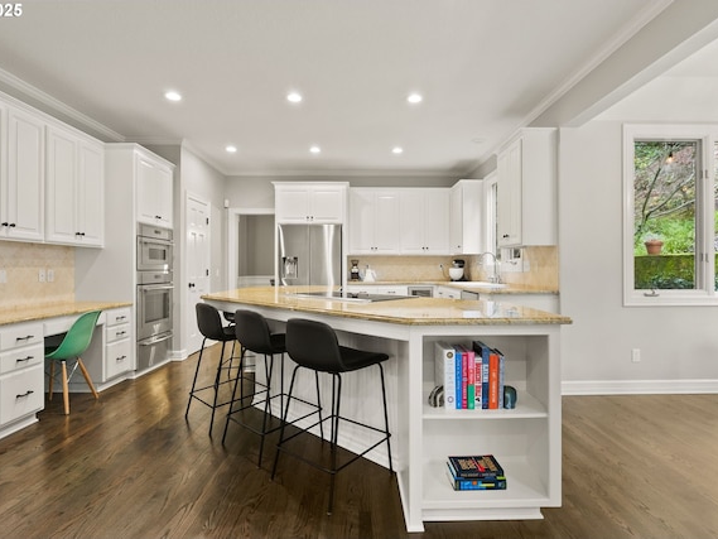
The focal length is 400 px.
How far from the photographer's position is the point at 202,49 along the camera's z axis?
2864 mm

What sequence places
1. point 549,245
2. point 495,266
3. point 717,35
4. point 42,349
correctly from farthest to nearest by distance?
point 495,266, point 549,245, point 42,349, point 717,35

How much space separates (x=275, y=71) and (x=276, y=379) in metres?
2.40

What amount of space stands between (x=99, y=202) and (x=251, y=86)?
2007 mm

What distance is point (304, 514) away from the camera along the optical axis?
1.86 metres

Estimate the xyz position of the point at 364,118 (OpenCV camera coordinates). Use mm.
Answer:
(57, -1578, 4160)

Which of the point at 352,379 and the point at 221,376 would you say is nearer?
the point at 352,379

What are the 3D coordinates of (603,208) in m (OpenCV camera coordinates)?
(2.20, -0.54, 3.53)

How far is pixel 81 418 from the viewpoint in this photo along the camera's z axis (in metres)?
3.07

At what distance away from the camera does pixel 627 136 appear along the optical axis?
353cm

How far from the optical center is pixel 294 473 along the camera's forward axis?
2.22 metres

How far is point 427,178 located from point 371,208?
3.63 feet

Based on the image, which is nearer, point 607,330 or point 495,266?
point 607,330

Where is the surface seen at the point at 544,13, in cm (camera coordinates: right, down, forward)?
(113, -156, 240)

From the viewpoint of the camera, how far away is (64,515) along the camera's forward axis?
1.88 metres

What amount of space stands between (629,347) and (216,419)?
354 cm

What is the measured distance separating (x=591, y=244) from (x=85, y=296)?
496 cm

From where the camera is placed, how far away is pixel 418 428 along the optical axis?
1806 mm

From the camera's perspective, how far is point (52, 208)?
3478 millimetres

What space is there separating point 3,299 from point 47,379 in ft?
2.81

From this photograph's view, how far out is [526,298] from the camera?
3530mm

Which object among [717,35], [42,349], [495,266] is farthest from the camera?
[495,266]

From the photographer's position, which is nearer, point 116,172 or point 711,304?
point 711,304
